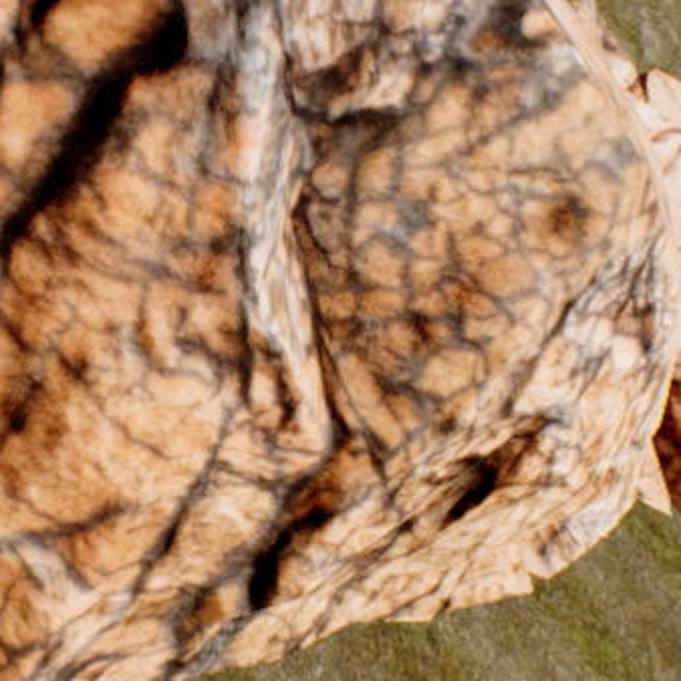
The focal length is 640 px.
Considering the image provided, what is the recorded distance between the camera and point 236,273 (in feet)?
17.2

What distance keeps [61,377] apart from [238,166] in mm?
2374

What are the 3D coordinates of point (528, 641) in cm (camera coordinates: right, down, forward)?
(274, 455, 1098)

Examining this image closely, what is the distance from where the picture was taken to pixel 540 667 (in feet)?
35.6

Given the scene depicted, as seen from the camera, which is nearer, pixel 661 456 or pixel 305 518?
pixel 305 518

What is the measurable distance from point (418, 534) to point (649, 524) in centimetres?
755

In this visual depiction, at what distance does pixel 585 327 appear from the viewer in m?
7.08

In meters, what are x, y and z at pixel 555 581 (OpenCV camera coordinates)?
(3.42, 3.93, 11.90)

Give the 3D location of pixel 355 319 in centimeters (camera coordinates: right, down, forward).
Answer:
(10, -23, 642)

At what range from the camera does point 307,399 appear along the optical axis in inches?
233

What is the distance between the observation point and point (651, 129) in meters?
13.4

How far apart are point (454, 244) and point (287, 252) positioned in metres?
1.61

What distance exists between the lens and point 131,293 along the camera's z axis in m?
5.13

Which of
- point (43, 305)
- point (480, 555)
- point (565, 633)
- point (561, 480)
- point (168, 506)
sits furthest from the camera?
point (565, 633)

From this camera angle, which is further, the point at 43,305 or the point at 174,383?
the point at 174,383

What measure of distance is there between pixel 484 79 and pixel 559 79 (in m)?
0.70

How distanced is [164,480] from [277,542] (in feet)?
5.11

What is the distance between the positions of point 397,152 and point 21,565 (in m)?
5.42

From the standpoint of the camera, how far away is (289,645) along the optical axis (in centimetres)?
880

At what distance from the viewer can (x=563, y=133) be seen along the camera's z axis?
6.53 meters

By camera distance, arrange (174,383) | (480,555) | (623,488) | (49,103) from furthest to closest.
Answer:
(623,488)
(480,555)
(174,383)
(49,103)

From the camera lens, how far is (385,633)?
9.83 metres

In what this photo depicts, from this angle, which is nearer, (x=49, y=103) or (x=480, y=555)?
(x=49, y=103)
